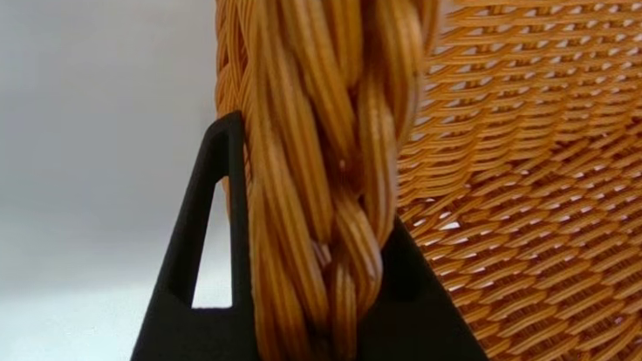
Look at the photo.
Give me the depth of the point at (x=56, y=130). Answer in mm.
202
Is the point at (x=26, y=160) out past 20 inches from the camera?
no
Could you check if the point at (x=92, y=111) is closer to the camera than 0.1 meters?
no
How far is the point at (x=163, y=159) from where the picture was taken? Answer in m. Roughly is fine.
0.24
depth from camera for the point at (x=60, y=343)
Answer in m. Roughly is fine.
0.26
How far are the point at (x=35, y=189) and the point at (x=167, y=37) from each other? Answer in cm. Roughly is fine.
8
